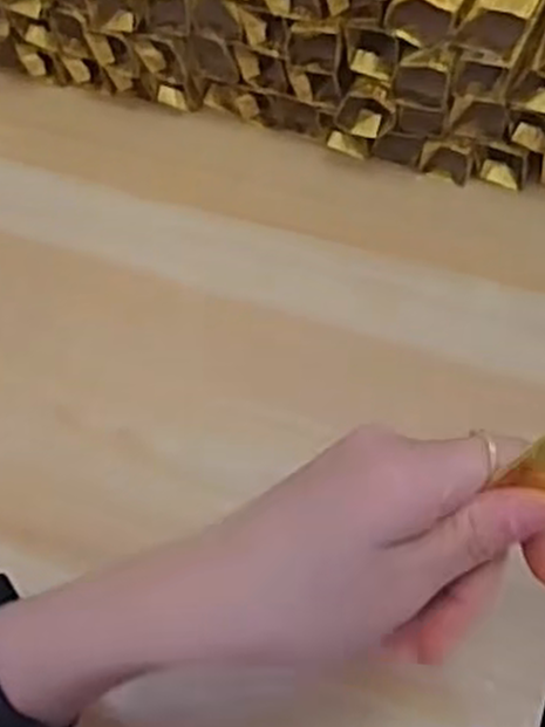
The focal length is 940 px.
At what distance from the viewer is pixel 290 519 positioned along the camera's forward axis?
28.0 cm

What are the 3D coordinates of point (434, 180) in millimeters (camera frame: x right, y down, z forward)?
(92, -104, 531)

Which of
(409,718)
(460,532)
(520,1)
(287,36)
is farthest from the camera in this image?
(287,36)

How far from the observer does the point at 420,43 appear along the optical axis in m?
0.472

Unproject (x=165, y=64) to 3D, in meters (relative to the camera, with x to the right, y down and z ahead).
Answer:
(-0.063, -0.177, 0.551)

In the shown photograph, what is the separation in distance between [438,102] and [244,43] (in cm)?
11.6

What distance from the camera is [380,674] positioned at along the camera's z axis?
37.7cm

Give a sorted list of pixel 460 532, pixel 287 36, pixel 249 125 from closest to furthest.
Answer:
1. pixel 460 532
2. pixel 287 36
3. pixel 249 125

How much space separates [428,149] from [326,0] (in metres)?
0.100

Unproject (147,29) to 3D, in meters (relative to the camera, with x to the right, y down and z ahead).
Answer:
(-0.072, -0.192, 0.534)

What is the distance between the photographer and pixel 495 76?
0.479 meters

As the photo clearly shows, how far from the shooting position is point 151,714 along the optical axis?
0.364 m

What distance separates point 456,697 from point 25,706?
17.3 cm

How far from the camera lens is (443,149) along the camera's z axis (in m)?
0.525

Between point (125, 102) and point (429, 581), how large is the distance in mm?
418

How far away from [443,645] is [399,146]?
32.9cm

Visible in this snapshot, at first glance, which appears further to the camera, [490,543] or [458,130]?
[458,130]

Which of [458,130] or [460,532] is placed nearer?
[460,532]

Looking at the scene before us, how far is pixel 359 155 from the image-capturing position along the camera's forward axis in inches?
21.34

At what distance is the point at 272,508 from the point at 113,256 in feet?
0.886

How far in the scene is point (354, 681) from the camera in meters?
0.377

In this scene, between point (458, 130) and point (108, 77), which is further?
point (108, 77)

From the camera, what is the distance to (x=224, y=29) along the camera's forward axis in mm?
522
